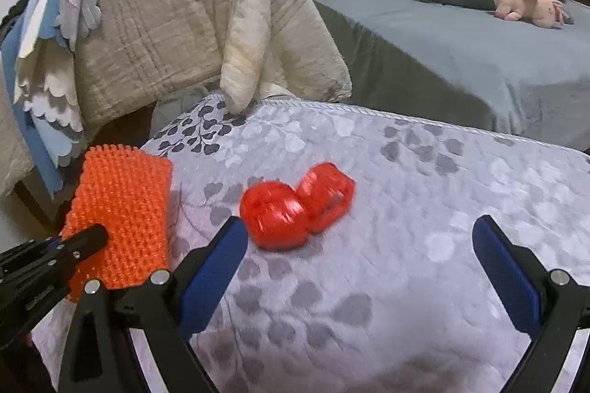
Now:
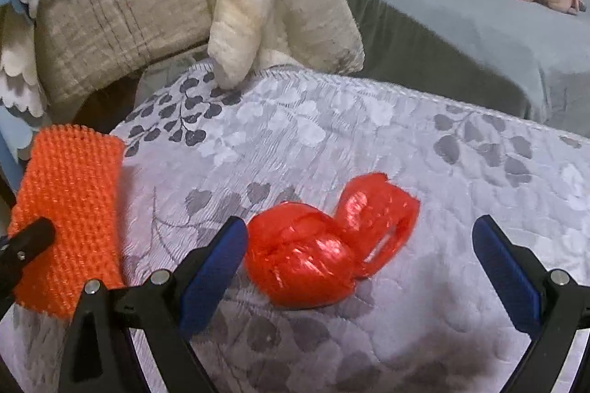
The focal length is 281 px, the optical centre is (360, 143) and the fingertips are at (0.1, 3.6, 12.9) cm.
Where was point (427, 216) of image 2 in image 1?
[368, 196]
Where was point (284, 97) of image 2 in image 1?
[277, 119]
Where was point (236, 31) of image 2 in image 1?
[240, 71]
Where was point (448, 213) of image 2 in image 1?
[384, 194]
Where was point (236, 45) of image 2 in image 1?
[240, 82]
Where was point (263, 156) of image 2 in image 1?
[260, 159]
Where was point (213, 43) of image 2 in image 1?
[223, 79]
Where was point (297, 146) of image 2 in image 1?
[284, 152]
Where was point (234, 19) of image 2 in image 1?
[238, 62]
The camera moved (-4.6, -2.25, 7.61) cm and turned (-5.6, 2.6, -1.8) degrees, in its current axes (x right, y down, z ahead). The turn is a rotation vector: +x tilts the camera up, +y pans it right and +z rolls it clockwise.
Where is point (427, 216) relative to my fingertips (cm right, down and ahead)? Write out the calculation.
Same point in image 1: (368, 196)
Lens distortion: small
With the camera's turn undone = (368, 196) rotated by (5.6, -2.6, 1.8) degrees = (354, 168)
Parallax in x = 354 − 427 = -73 px
Pixels from centre = 354 − 360 = -6 px
Depth = (focal length × move right − pixels from centre × move ahead) ÷ parallax = (281 × (-4.6) − (-6) × 7.61) ÷ (-73) = (-1292.6 − (-45.66)) ÷ (-73) = -1246.94 ÷ (-73) = 17.1 cm
Right of the camera ≈ 4.3 cm
Down from the camera ≈ 4.6 cm
From the fingertips = (right, down, depth) − fingertips = (4.3, 4.6, 17.1) − (0.1, 3.6, 12.9) = (4.2, 1.0, 4.2) cm
If I closed now, would that point be between the fingertips? no
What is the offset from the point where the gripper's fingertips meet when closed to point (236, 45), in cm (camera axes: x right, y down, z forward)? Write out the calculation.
Same point in image 1: (240, 82)
Lens distortion: noticeable, but triangulation still works here
With the camera's turn undone = (240, 82) rotated by (5.6, -2.6, 1.8) degrees = (224, 47)
Parallax in x = 224 − 236 = -12 px
Pixels from centre = 224 − 360 = -136 px
Depth = (focal length × move right − pixels from centre × move ahead) ÷ parallax = (281 × (-4.6) − (-136) × 7.61) ÷ (-12) = (-1292.6 − (-1034.96)) ÷ (-12) = -257.64 ÷ (-12) = 21.5 cm
Right of the camera ≈ -10.7 cm
Down from the camera ≈ -8.4 cm
From the fingertips = (right, down, depth) − fingertips = (-10.7, -8.4, 21.5) − (0.1, 3.6, 12.9) = (-10.8, -12.0, 8.6) cm
If I closed now, would that point be between the fingertips? no
